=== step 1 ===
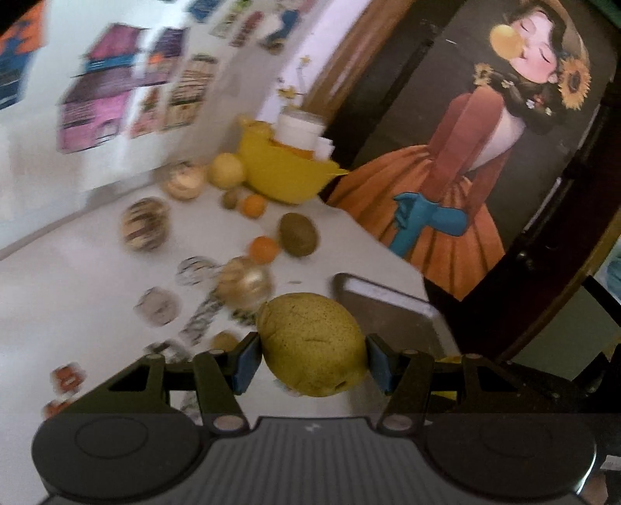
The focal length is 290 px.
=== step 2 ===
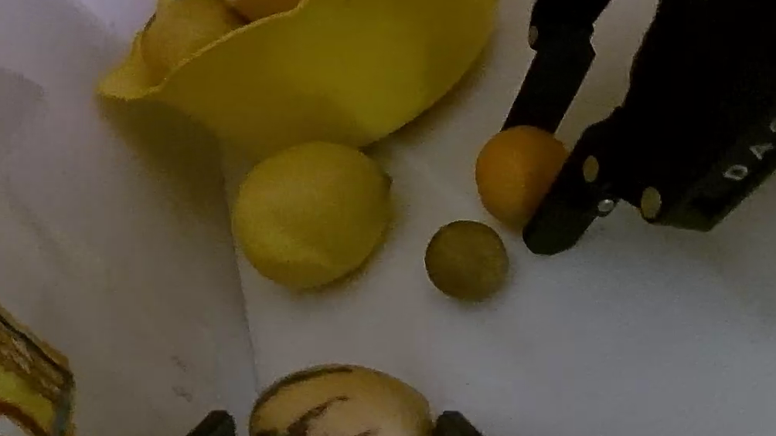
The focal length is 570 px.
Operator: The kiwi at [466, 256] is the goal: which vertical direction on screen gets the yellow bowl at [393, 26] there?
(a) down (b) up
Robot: a
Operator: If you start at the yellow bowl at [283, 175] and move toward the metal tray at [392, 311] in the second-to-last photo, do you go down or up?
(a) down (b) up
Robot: a
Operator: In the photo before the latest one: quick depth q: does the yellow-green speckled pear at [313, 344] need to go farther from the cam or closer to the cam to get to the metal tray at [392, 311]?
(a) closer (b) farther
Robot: b
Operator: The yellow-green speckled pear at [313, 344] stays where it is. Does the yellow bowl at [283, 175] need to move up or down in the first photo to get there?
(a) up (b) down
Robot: b
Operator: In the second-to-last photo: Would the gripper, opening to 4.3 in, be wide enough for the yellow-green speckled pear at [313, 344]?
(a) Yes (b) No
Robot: a
